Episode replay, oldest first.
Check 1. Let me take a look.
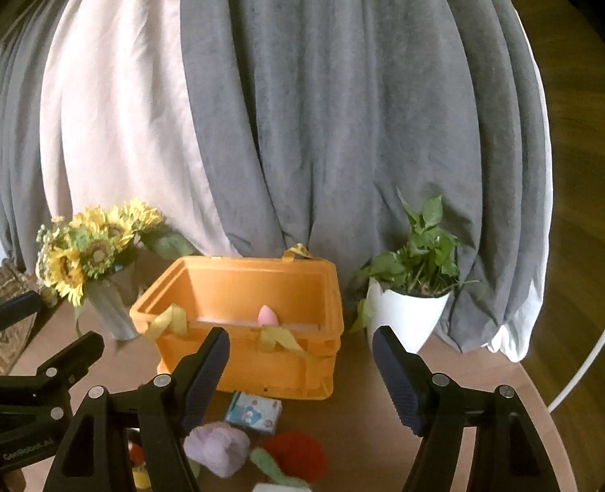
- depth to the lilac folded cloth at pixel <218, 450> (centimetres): 19
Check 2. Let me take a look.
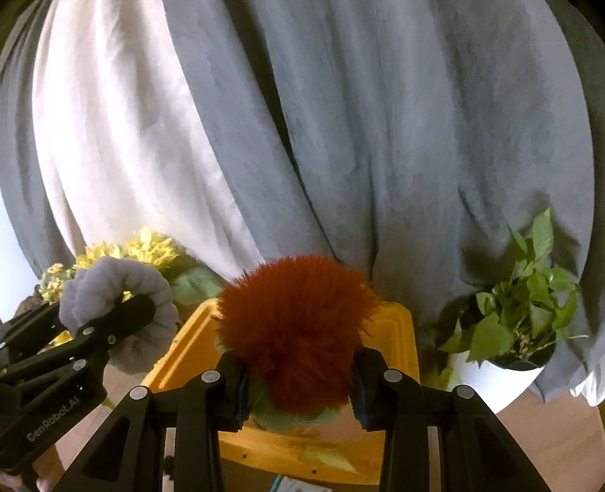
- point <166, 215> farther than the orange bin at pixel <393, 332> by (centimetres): 7
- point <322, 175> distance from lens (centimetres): 28
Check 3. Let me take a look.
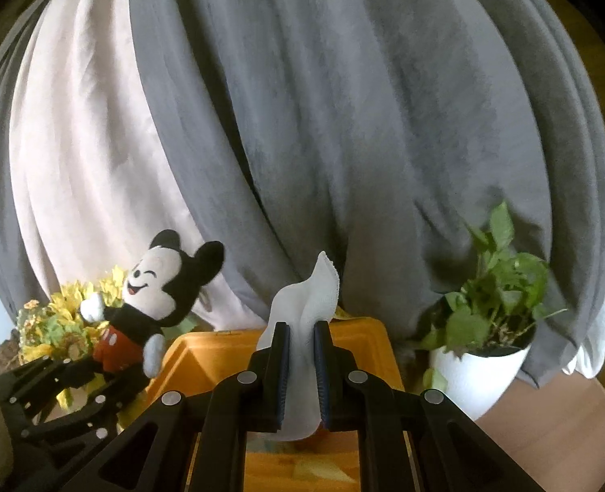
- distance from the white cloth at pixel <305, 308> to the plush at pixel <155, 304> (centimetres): 10
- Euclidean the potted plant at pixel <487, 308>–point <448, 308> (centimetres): 6
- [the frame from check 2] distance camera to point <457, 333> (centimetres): 19
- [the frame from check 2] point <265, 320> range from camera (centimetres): 8
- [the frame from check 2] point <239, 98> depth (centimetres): 23
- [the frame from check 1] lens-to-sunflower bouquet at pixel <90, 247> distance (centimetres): 28
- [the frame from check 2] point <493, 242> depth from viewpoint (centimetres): 28
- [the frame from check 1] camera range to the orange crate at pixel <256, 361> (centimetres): 30
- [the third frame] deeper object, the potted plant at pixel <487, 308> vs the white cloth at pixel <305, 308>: potted plant
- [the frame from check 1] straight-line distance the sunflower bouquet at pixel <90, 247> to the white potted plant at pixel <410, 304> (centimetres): 48
